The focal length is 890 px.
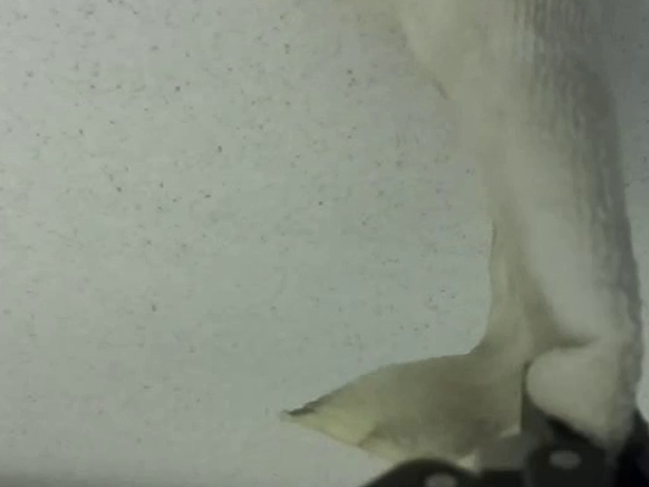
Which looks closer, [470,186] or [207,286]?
[470,186]

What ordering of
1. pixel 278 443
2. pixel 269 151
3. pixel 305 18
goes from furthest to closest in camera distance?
pixel 278 443 > pixel 269 151 > pixel 305 18

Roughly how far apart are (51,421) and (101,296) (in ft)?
0.355

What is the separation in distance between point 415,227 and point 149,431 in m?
0.220

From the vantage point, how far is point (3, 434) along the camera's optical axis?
557 millimetres

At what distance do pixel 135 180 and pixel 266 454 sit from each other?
0.685 ft

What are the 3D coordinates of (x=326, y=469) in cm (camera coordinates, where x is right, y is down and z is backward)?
(0.2, 14.6, -57.0)

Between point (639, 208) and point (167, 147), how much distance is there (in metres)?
0.235

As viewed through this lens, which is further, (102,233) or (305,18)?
(102,233)

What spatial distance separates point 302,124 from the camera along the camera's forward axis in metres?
0.426

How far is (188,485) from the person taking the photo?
0.583 m

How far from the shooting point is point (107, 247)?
0.473 m

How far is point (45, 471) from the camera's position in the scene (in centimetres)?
57.7

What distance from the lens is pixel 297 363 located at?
20.38 inches

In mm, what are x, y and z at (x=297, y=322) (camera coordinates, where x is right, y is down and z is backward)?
(-15, 44, -499)

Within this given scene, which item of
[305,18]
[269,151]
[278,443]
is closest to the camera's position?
[305,18]

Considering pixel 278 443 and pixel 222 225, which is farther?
pixel 278 443

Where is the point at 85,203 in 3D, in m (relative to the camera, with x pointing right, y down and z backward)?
(-0.118, -0.019, -0.458)

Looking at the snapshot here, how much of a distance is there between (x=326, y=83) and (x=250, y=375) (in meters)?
0.191

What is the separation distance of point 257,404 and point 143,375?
0.069m

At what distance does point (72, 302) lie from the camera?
1.627 feet

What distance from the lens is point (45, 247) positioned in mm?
474

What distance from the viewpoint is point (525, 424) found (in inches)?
6.02
